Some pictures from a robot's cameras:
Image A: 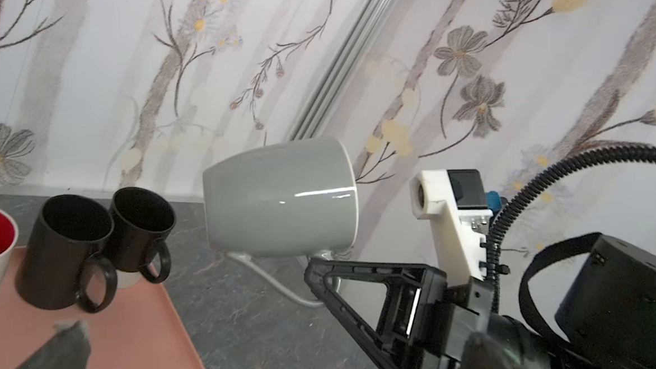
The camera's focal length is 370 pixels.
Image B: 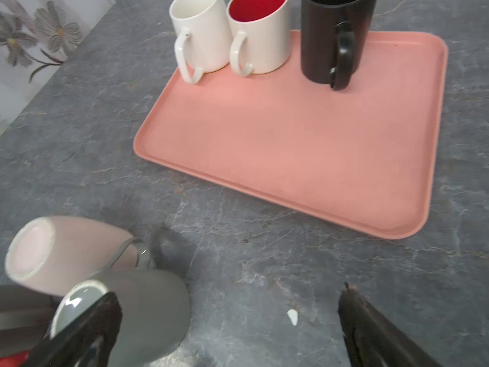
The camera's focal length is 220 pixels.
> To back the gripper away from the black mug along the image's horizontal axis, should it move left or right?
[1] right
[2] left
2
